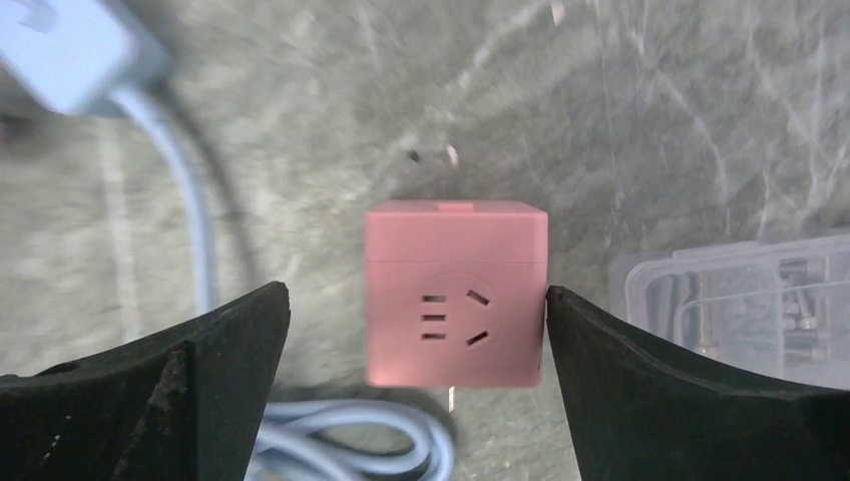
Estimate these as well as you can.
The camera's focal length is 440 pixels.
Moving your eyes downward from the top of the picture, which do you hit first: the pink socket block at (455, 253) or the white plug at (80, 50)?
The white plug
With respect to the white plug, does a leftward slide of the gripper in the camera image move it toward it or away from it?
Toward it
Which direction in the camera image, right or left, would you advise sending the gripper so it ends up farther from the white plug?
Right
